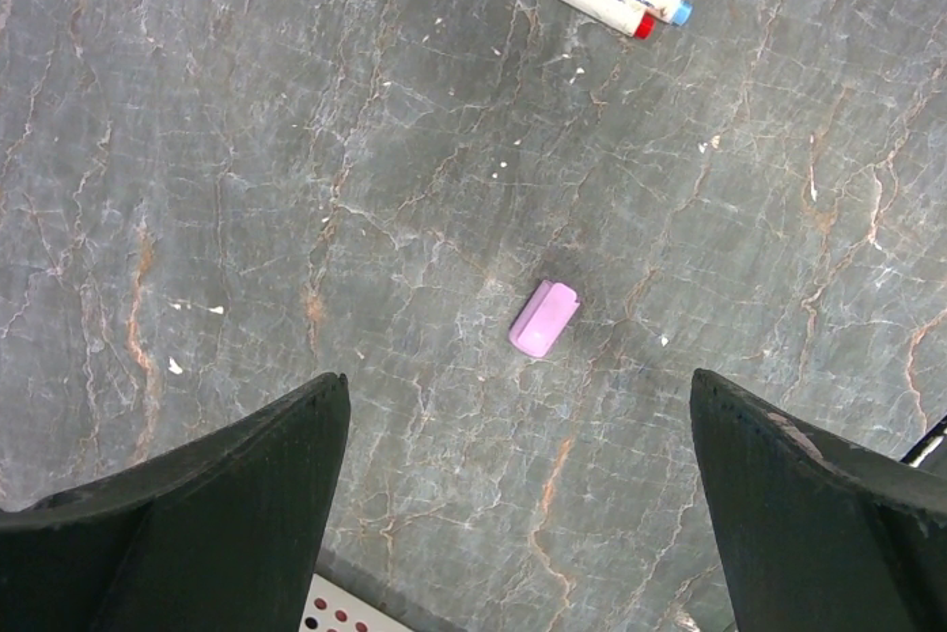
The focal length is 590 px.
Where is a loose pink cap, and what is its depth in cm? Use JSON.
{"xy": [545, 318], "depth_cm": 31.4}
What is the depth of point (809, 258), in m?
0.317
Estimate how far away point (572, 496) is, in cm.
36.0
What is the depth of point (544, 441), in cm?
35.1
